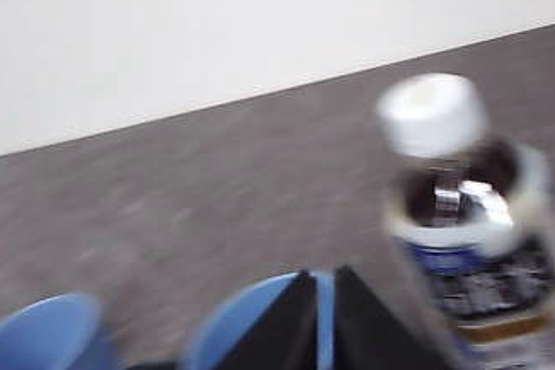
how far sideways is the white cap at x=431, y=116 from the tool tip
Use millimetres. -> right: 36
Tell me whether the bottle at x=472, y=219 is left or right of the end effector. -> right
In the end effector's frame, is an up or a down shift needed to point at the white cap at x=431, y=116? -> down
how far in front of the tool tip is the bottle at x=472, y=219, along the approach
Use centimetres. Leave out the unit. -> 12.1
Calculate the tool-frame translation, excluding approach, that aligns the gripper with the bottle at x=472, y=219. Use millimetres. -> right: 49, down: 54
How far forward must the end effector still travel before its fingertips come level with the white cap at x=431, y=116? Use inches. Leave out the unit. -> 5.2
